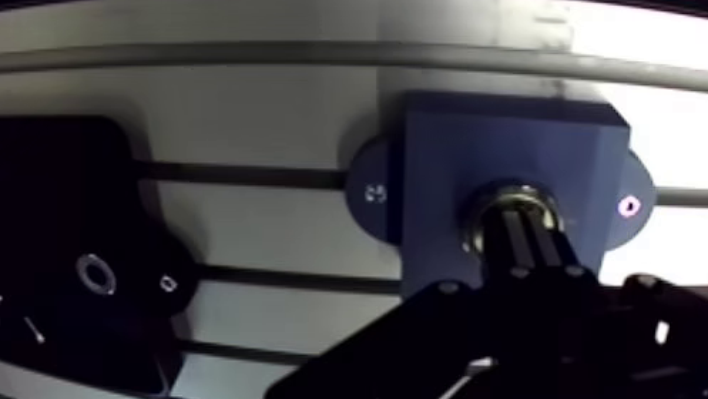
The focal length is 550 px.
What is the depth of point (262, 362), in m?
0.257
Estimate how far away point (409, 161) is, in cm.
17.7
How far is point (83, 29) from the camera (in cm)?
18.2
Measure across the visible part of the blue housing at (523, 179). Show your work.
True size ≈ 11.2 cm
Edges: (347, 202), (642, 165)
Apparent size = √((642 - 347)² + (202 - 165)²) = 297 px
